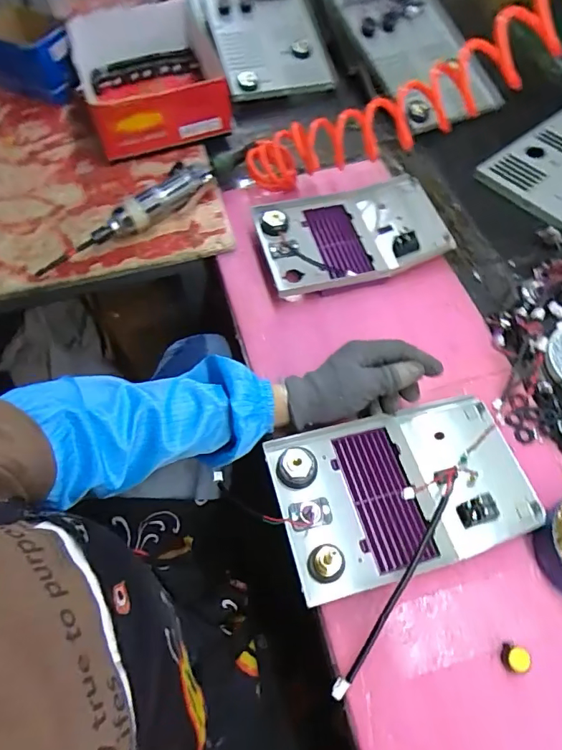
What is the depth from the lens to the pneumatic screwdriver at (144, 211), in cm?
65.2
